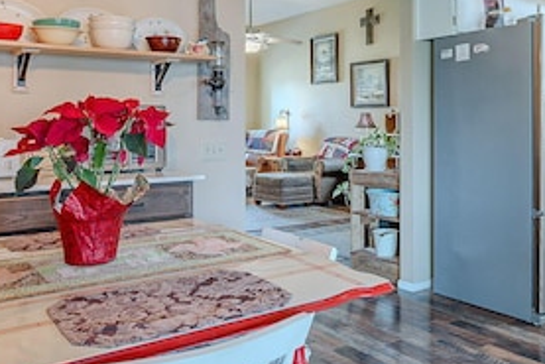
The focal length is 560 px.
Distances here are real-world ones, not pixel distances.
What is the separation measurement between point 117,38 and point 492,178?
2390mm

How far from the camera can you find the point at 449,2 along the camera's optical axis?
3.65 meters

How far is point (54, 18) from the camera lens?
2.83m

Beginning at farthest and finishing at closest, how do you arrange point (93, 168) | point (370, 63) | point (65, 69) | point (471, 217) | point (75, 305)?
1. point (370, 63)
2. point (471, 217)
3. point (65, 69)
4. point (93, 168)
5. point (75, 305)

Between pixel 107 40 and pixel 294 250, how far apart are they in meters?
1.74

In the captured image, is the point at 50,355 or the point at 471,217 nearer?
the point at 50,355

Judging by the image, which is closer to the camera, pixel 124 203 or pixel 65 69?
pixel 124 203

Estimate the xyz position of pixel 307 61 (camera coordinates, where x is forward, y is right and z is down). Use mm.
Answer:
(8480, 565, -1861)

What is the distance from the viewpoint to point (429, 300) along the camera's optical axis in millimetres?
3885

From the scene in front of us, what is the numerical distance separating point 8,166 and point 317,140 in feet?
19.3

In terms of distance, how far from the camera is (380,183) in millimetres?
4673

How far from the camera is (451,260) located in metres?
3.85

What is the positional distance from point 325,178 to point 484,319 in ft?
13.6

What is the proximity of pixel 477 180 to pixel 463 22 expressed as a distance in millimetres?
1102

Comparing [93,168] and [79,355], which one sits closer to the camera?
[79,355]

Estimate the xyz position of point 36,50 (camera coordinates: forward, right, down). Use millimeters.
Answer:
(2828, -1153, -661)

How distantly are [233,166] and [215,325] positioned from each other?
2488 millimetres

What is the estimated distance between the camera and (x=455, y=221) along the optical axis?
3783mm

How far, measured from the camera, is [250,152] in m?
8.96

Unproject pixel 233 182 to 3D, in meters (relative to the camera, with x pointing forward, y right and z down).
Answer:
(3.70, -0.24, -0.01)

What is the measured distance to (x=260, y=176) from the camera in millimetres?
7637

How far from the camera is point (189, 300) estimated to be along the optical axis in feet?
4.57

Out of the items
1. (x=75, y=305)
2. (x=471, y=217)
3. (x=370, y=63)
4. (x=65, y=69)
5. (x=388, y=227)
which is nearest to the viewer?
(x=75, y=305)
